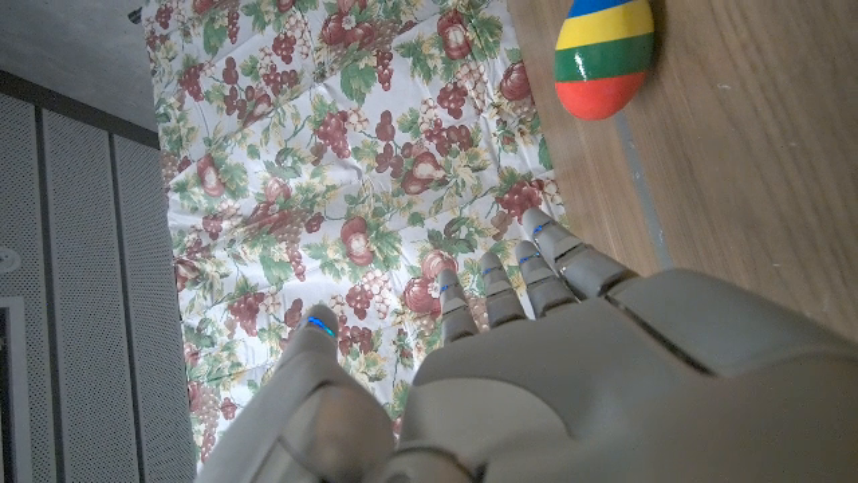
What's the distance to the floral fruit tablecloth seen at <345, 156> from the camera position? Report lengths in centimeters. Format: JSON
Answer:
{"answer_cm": 63.8}
